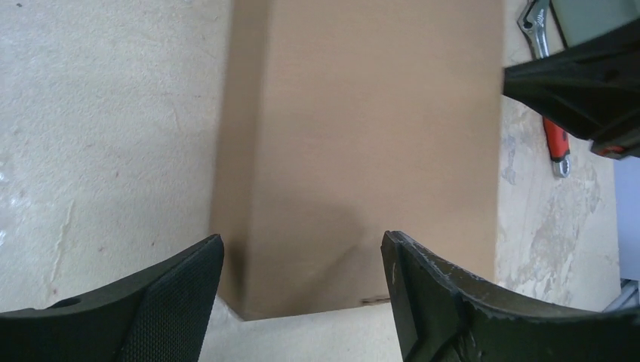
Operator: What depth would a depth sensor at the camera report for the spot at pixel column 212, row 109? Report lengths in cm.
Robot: The camera is 18.3 centimetres from the spot at pixel column 212, row 109.
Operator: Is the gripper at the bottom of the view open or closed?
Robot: It is open.
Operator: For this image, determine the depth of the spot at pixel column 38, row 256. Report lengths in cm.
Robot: I'd estimate 14.1 centimetres.
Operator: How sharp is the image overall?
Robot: Somewhat blurred, particularly around the central object.
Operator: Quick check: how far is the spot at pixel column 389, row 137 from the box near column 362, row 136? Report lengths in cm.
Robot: The distance is about 1.9 centimetres.
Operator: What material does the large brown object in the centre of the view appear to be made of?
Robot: It appears to be made of cardboard.
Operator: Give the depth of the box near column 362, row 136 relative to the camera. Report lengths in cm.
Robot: I'd estimate 16.6 centimetres.
